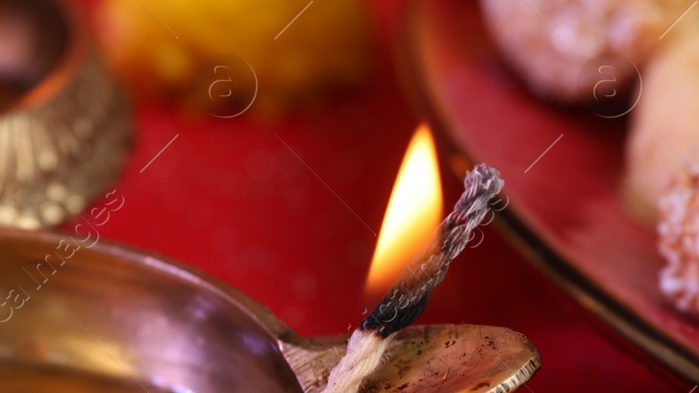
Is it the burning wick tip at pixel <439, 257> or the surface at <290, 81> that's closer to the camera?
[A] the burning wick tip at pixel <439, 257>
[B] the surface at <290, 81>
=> A
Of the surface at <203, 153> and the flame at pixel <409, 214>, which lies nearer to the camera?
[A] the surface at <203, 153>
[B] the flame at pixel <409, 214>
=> B
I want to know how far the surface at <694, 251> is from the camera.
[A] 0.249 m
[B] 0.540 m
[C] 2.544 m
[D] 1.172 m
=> A
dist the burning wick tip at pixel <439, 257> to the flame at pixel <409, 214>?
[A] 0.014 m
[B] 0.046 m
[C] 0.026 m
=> A
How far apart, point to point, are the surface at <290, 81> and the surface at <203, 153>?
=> 0.021 m
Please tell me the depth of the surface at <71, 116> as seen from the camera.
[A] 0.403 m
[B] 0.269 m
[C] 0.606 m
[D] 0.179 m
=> B
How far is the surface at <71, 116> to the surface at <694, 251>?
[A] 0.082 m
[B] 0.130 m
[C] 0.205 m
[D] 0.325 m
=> A
